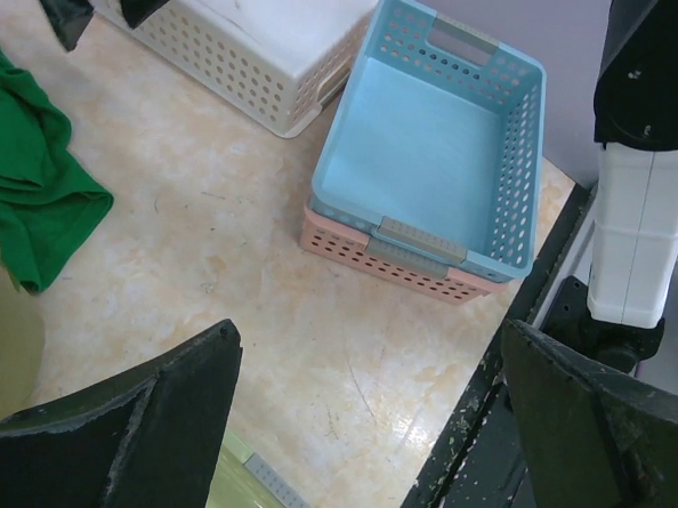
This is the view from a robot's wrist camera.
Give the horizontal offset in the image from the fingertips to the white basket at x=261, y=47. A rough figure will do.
4 inches to the left.
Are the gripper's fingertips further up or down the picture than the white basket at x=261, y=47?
Down.
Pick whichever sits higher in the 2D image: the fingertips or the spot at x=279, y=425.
The fingertips.
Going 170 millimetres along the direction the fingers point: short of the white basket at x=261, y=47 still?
Yep.
